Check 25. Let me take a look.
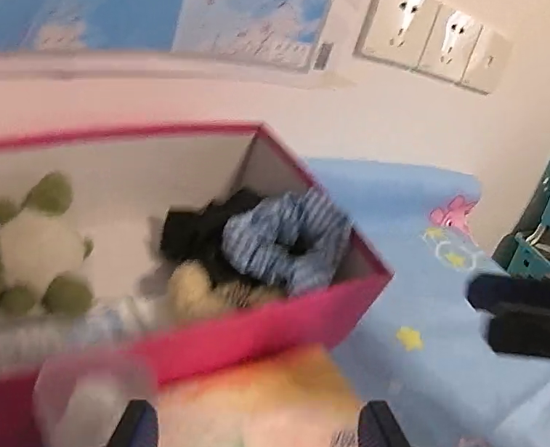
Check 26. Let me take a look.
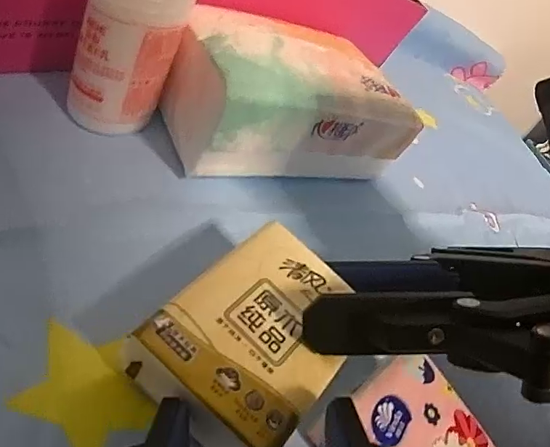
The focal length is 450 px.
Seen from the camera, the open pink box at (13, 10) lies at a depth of 169 millimetres.
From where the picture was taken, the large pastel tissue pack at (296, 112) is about 187 millimetres away.
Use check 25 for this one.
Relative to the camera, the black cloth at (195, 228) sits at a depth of 317 millimetres.
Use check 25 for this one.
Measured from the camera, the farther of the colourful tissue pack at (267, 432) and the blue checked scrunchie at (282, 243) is the blue checked scrunchie.
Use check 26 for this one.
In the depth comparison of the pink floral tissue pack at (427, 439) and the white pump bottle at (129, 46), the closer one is the pink floral tissue pack.
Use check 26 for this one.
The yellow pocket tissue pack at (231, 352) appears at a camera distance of 120 millimetres.
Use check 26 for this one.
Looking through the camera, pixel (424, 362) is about 158 millimetres away.
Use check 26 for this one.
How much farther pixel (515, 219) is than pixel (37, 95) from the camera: 154 millimetres.
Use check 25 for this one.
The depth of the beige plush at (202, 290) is 280 millimetres.
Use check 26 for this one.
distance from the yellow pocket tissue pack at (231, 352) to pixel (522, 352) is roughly 78 millimetres
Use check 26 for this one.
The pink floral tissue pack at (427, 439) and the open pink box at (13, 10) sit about 252 millimetres from each other.
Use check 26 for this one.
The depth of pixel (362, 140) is 224 millimetres.
